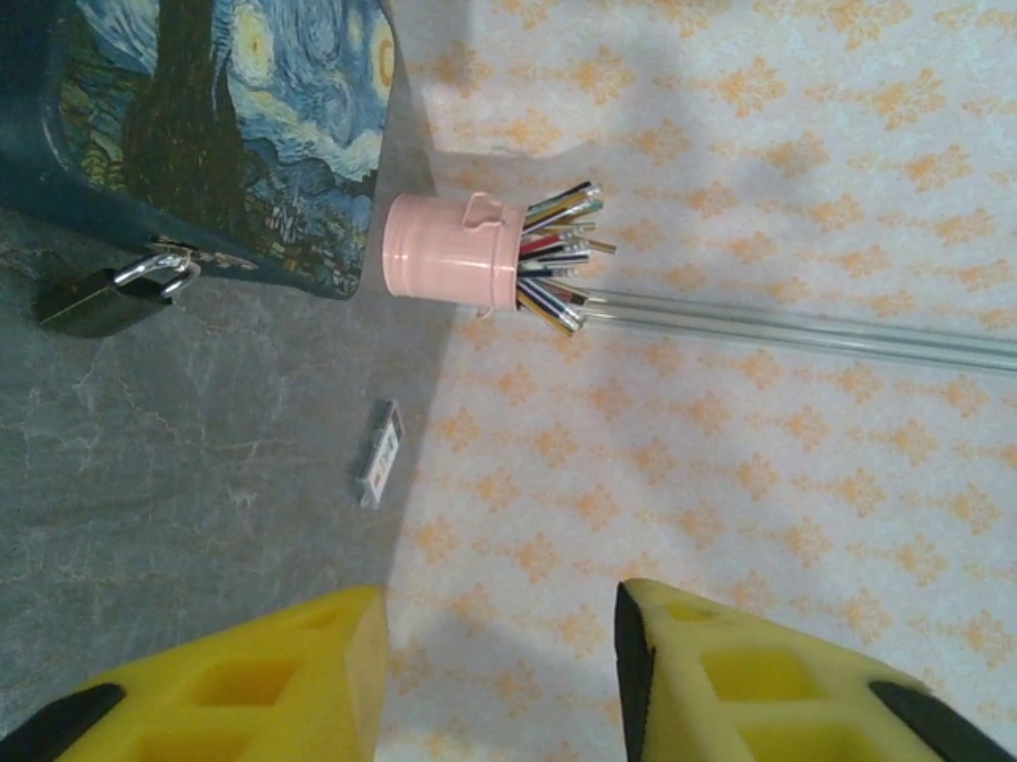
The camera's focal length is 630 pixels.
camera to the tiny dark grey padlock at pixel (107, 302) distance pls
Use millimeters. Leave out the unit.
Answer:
208
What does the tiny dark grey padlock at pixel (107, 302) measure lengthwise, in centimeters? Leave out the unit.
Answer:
5.4
